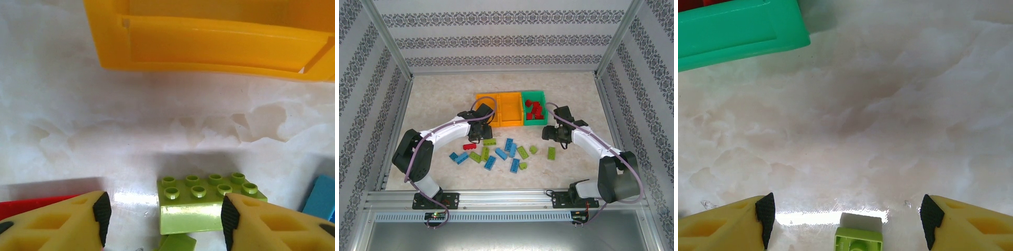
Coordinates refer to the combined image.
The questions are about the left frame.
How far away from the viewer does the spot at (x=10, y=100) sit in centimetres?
12.6 centimeters

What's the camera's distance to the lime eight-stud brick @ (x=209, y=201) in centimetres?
11.9 centimeters

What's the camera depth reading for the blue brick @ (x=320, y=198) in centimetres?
14.5 centimeters

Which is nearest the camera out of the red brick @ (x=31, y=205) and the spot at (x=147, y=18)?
the spot at (x=147, y=18)

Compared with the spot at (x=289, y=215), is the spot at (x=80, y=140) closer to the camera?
no

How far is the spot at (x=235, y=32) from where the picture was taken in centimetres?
8.8 centimeters

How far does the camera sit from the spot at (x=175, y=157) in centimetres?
14.3 centimeters

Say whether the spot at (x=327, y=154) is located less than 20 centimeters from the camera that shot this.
yes

